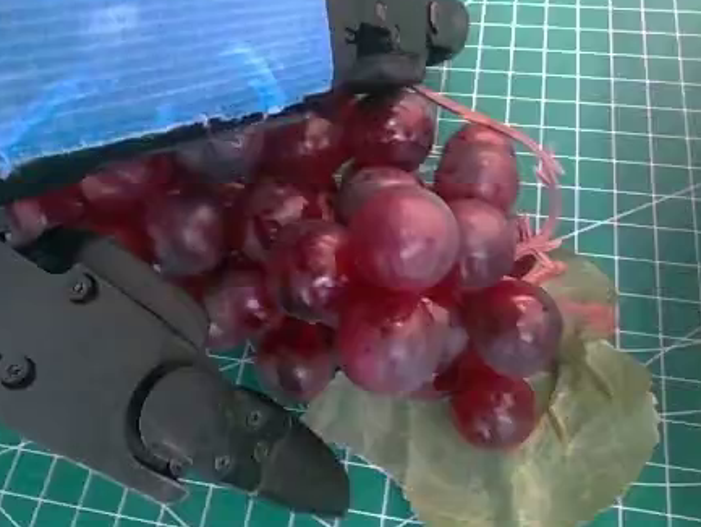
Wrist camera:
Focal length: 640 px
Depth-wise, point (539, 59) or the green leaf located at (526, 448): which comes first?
the green leaf located at (526, 448)
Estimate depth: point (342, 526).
~0.134 meters
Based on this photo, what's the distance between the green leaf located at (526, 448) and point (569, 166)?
~0.080 meters
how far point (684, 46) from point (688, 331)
~0.095 meters
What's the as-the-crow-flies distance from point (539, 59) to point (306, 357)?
~0.127 meters
